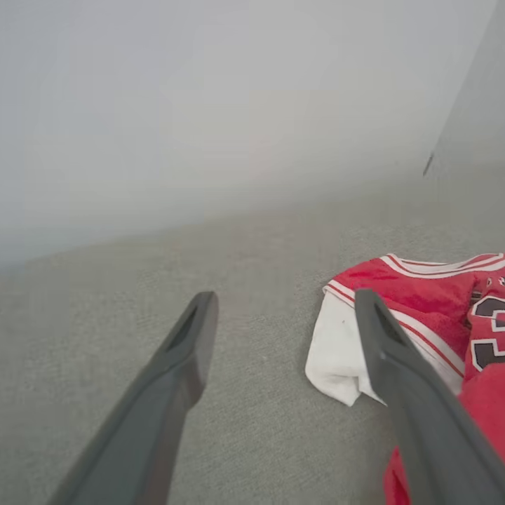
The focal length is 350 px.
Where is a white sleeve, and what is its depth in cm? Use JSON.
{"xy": [336, 360], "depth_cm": 28.3}
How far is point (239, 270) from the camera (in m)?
0.347
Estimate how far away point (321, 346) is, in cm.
29.0
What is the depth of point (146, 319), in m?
0.300
